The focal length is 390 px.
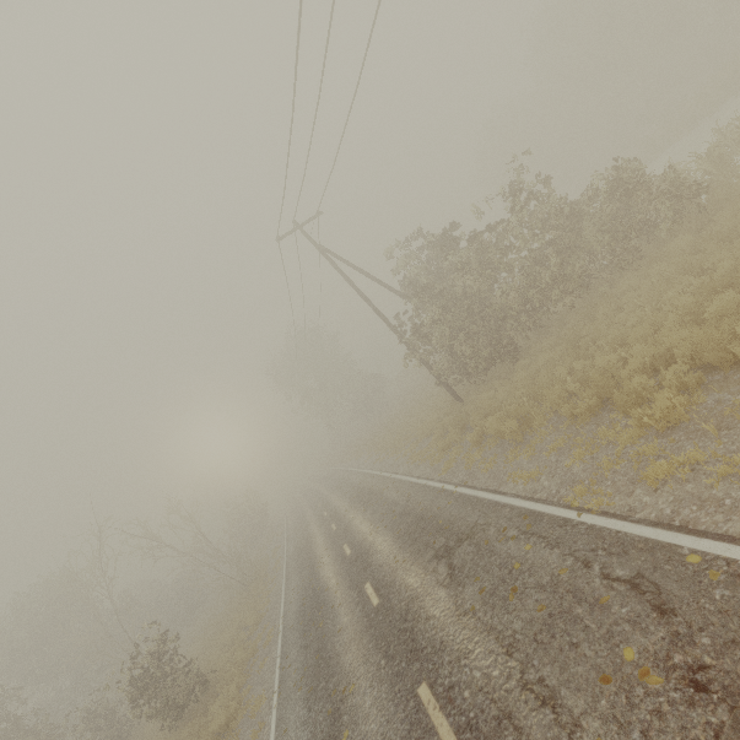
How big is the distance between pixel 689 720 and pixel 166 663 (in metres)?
17.9

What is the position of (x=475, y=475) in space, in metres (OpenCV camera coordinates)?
(3.09, 3.10, 11.39)

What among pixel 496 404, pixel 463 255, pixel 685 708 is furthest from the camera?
pixel 463 255

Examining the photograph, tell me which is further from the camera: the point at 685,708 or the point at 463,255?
the point at 463,255

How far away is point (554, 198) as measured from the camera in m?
14.6

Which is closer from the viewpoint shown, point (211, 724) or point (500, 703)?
point (500, 703)

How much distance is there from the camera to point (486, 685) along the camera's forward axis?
5.14 m

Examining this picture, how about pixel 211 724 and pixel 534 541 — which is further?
pixel 211 724

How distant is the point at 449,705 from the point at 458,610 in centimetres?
158

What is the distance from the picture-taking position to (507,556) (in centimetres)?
696

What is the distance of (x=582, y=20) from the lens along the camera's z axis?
3146 cm

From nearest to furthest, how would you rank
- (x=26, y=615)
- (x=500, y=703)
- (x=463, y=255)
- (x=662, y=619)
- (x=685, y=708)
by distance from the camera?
(x=685, y=708) → (x=662, y=619) → (x=500, y=703) → (x=463, y=255) → (x=26, y=615)

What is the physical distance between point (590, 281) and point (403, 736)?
16962mm

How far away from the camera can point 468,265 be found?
15.9 meters

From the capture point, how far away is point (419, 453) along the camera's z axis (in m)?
18.1

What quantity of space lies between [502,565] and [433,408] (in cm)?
1725

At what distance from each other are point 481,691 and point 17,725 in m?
25.6

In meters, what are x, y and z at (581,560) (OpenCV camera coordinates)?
(3.06, 2.76, 5.59)

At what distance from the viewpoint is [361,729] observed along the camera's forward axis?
645 cm

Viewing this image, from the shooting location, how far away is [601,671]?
162 inches
